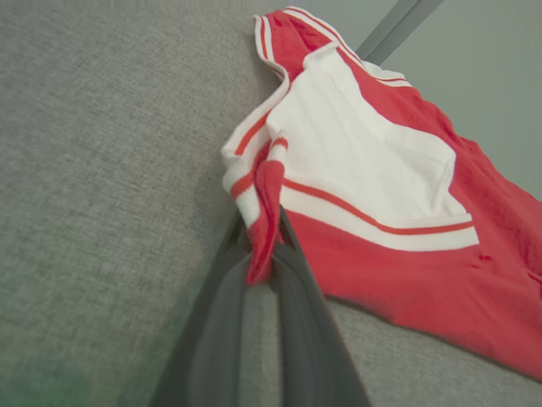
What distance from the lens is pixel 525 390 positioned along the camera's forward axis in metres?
0.156

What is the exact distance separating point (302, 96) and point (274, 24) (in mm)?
92

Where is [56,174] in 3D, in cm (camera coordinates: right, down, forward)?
(-6.7, -0.9, 7.9)

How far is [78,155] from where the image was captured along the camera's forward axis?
0.280ft

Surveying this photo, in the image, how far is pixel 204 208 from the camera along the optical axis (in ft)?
0.332

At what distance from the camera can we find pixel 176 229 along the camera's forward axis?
9.2 cm

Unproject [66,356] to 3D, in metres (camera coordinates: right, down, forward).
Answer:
(-0.051, 0.038, 0.064)

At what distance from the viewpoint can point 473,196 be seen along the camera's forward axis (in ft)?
0.691

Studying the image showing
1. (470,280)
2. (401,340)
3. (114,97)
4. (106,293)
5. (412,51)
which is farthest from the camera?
(412,51)

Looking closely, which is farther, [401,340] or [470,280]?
[470,280]

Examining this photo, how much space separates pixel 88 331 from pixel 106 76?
95 millimetres

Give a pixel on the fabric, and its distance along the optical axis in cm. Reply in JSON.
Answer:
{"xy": [262, 220], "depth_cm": 8.7}

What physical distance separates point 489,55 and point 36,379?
2.644ft

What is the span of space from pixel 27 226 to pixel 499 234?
26.8cm

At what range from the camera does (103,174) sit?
8.7 cm

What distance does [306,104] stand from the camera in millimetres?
137

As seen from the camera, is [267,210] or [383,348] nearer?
[267,210]

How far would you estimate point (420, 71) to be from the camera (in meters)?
0.616
